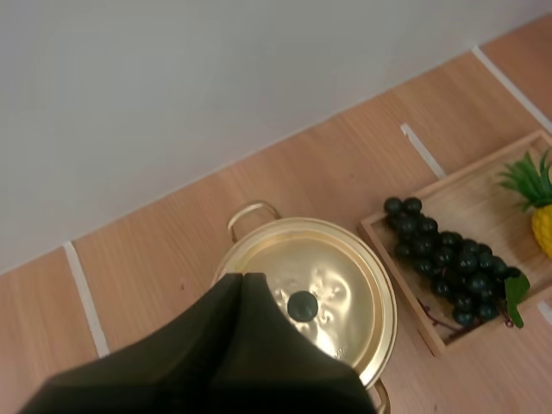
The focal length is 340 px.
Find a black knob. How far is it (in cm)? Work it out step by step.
Position in the image: (302, 305)
Edges: (286, 306), (318, 306)
Size in the image = 318 - 286 = 32 px
True size: about 2.8 cm
Depth = focal length * true size / size in the image = 340 * 2.8 / 32 = 29.7 cm
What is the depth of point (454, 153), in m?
0.43
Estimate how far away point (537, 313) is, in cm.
36.3
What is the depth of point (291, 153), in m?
0.44
